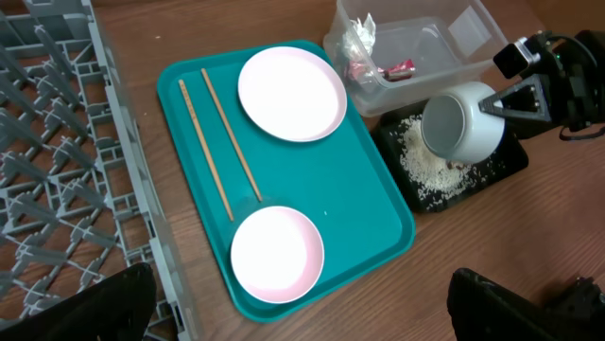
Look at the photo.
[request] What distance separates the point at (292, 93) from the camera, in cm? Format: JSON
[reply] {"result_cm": 52.9}
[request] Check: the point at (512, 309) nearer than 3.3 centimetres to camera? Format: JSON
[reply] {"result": false}
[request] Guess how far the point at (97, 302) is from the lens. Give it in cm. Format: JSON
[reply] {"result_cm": 7.0}
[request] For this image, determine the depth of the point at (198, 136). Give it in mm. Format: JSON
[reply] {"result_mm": 460}
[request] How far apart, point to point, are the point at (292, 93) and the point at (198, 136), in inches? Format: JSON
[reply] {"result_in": 6.9}
